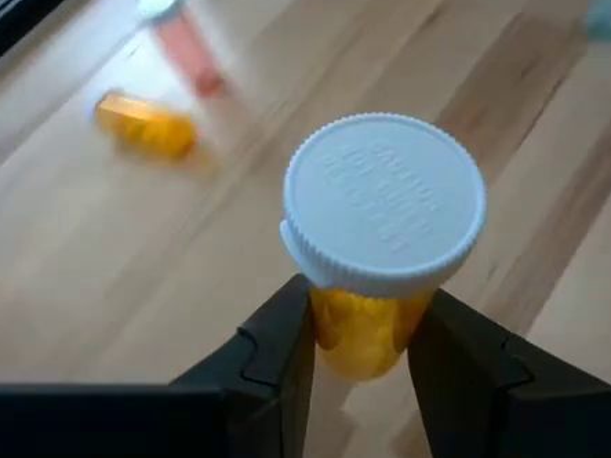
The estimated width of the white cap at pixel (385, 186) is 0.027 meters.
Depth comparison of the white cap at pixel (385, 186) and the translucent orange bottle at pixel (164, 14): the farther is the translucent orange bottle.
